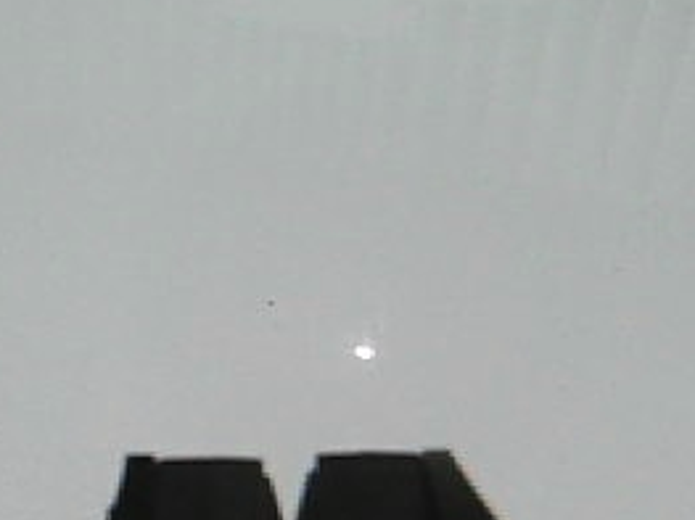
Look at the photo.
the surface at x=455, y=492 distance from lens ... 10.9 cm
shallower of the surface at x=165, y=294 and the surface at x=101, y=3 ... The surface at x=165, y=294
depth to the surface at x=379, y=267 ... 47.9 cm
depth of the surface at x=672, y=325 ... 47.1 cm
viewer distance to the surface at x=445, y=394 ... 42.0 cm
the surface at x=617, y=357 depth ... 45.0 cm
